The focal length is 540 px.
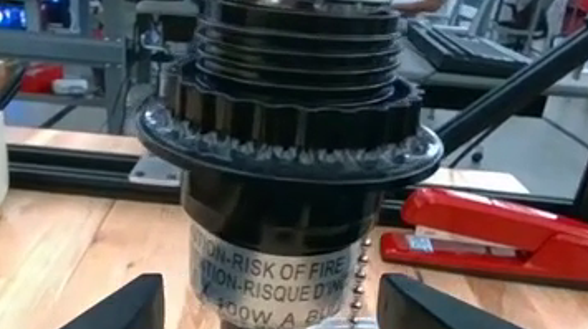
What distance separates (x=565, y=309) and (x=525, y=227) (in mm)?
73

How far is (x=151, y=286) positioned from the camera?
0.10 metres

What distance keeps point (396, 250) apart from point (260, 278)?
1.271 ft

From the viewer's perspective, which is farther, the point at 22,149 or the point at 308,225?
the point at 22,149

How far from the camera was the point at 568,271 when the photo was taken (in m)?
0.48

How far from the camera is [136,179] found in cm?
53.2

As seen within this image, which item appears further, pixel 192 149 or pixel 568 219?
pixel 568 219

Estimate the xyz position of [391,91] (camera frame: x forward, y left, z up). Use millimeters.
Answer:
(98, -17, 12)

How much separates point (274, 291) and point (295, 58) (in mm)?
42

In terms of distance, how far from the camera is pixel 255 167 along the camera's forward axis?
85mm

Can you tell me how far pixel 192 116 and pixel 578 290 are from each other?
0.49 metres

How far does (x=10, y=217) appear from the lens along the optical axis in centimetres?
48.1

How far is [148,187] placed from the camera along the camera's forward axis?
1.737 feet

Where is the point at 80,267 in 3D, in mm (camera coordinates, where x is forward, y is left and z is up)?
(420, 177, -85)

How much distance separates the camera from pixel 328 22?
0.09 meters

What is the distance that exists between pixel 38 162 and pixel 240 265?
534 mm

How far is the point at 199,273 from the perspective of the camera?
102mm

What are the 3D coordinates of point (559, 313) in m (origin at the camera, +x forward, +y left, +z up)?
(0.450, -0.211, -0.121)

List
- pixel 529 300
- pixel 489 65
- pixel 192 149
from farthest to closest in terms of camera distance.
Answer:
pixel 489 65 → pixel 529 300 → pixel 192 149

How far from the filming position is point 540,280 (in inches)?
18.91

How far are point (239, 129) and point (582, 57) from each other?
468mm

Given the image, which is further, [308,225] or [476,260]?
[476,260]

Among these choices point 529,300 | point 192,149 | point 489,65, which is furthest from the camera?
point 489,65
